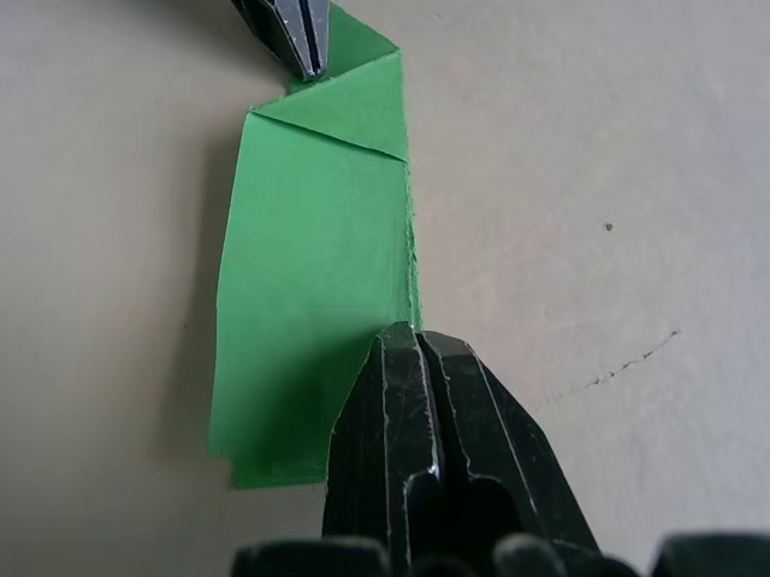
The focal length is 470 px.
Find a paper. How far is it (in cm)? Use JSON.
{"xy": [319, 271], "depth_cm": 10.9}
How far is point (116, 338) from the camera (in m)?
0.101
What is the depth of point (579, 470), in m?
0.103
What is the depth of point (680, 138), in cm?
14.6
